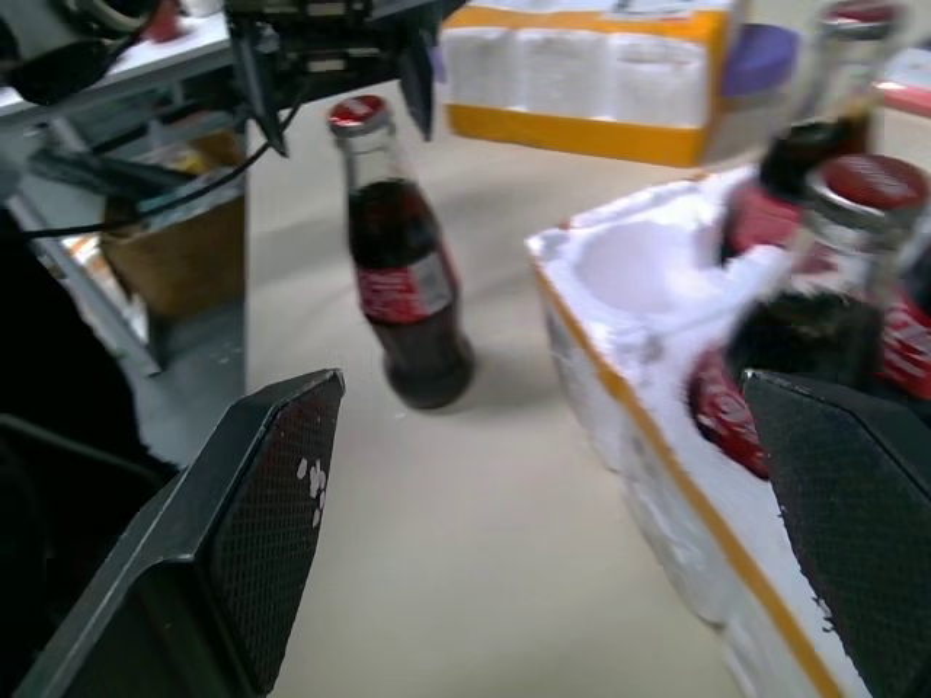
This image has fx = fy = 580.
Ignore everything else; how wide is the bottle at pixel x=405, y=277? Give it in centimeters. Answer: 4.6 cm
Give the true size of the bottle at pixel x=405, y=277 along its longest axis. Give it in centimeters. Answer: 17.3 cm
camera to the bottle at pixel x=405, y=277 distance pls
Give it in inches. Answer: 11.1 in
